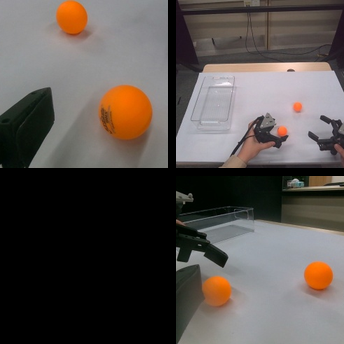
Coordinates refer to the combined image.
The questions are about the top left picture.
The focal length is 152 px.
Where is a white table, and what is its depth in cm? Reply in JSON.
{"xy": [153, 52], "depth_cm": 20.3}
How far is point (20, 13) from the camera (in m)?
0.23
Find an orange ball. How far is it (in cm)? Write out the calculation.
Position in the image: (125, 112)
Opposite edges: (125, 85), (125, 139)
Size in the image = 139 - 85 = 54 px
Physical size: about 3.8 cm
Depth = focal length * physical size / size in the image = 152 * 3.8 / 54 = 10.7 cm
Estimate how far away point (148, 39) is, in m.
0.22
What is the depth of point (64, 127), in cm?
12.4
